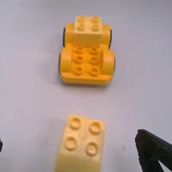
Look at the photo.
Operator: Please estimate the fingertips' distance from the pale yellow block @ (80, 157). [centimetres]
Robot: 1.7
